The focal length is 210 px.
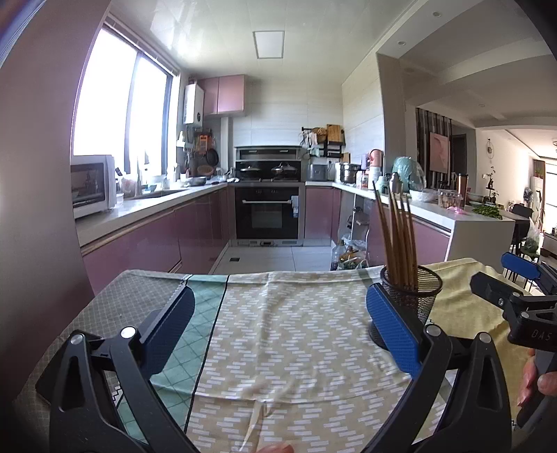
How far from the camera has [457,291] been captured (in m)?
0.32

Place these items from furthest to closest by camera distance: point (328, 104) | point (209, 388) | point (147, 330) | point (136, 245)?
1. point (328, 104)
2. point (136, 245)
3. point (209, 388)
4. point (147, 330)

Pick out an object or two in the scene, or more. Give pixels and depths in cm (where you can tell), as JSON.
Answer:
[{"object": "white microwave", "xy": [92, 186]}, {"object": "black built-in oven", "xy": [267, 212], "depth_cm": 250.7}]

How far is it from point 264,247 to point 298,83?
7.679 feet

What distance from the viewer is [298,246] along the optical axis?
261.6 cm

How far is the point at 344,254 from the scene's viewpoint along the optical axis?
5.621ft

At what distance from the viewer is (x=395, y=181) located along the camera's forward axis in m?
1.32

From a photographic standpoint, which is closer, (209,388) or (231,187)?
(209,388)

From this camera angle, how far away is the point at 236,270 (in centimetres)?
201.1

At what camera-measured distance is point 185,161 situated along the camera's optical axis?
7.392 ft

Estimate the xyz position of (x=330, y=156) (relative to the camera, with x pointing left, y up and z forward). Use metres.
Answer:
(-0.703, 0.972, 2.842)

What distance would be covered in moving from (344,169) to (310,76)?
1496 mm

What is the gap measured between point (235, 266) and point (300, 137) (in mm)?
1927

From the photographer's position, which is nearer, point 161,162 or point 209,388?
point 209,388

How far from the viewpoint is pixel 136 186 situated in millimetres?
1305

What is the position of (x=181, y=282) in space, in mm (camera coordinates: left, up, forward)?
(196, -114, 387)

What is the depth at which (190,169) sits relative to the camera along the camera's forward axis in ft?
7.90

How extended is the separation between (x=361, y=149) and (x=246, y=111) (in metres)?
1.63
